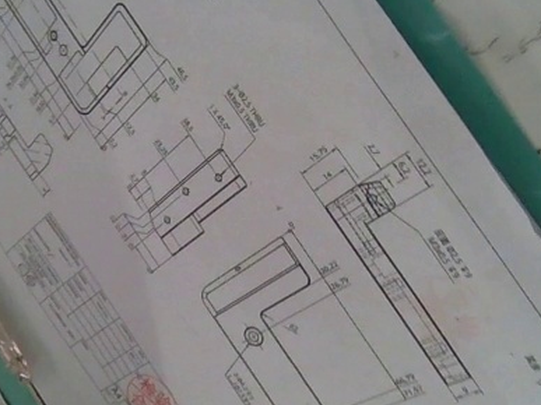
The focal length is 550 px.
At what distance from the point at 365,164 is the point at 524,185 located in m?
0.041

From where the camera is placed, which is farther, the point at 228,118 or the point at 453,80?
the point at 228,118

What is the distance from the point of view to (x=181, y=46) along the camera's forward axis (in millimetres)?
182

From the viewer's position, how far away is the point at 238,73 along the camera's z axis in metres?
0.175

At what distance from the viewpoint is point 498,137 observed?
148mm

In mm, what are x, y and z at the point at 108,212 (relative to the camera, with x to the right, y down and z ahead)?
(-64, 4, 214)

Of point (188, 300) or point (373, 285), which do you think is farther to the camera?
point (188, 300)

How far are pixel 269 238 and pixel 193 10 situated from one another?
0.076 metres

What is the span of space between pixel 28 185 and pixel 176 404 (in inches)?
4.51

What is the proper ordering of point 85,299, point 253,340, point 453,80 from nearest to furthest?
point 453,80 → point 253,340 → point 85,299

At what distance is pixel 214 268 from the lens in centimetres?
19.6

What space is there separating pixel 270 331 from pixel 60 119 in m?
0.117

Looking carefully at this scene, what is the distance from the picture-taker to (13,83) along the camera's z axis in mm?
221

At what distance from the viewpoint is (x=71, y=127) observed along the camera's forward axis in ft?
0.696

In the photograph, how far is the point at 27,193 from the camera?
0.233 metres

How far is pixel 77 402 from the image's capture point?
251mm

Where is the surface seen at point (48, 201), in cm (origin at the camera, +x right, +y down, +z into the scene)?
(-9.5, -0.1, 22.8)

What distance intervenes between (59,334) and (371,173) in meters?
0.166

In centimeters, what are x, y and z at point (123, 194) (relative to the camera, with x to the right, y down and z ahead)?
(-5.6, -0.3, 20.8)

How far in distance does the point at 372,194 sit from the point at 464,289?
3.7 centimetres

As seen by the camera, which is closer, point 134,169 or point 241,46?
point 241,46

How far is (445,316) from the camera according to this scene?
0.535 feet

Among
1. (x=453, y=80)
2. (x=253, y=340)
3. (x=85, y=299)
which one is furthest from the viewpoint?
(x=85, y=299)
